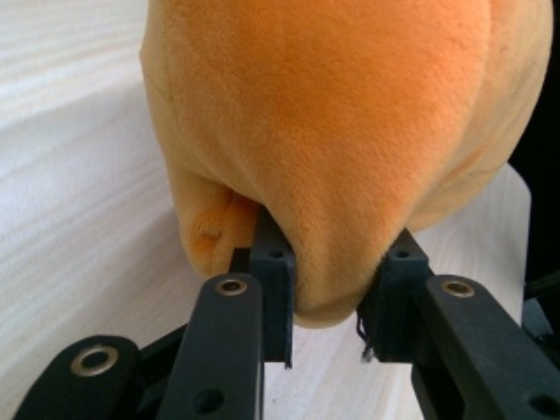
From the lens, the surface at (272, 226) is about 8.9 centimetres away.
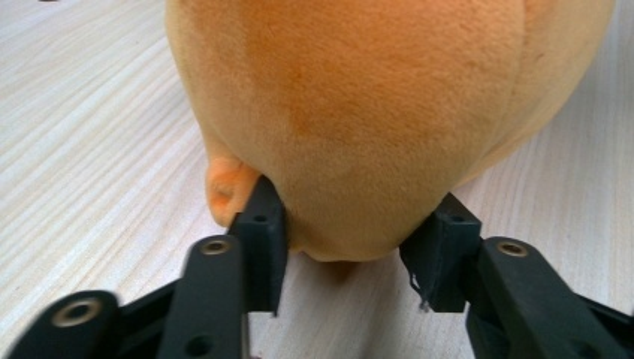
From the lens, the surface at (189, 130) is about 16.5 centimetres away.
